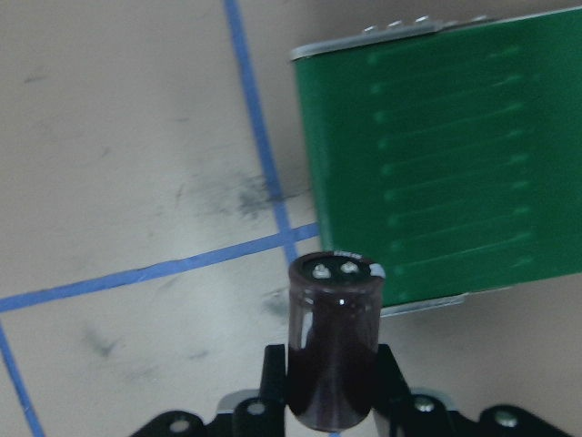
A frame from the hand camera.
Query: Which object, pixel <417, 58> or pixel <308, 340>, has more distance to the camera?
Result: Pixel <417, 58>.
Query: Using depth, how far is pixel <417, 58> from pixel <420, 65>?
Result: 0.4 cm.
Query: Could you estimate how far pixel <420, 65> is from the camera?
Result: 23.0 cm.
